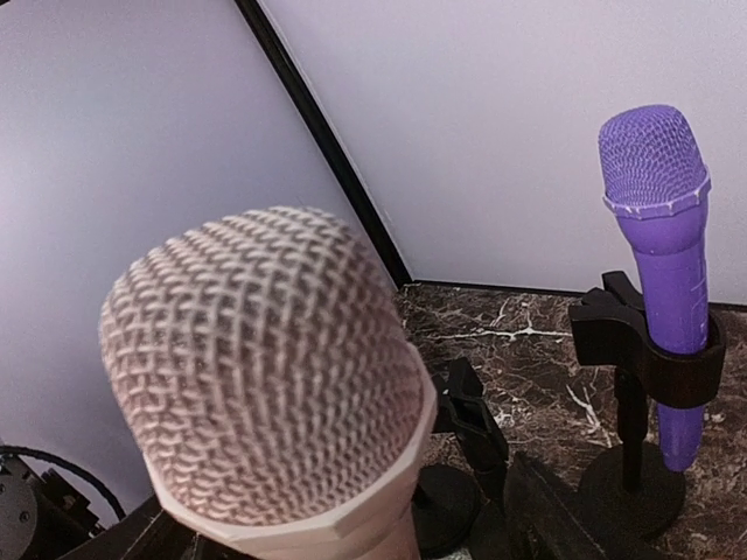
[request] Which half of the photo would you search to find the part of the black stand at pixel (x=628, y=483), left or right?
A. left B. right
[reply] B
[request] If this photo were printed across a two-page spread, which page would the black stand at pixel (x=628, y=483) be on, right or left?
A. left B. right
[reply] B
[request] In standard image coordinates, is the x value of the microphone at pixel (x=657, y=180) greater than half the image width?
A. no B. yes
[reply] B
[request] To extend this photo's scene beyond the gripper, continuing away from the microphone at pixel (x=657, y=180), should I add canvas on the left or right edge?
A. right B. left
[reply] B
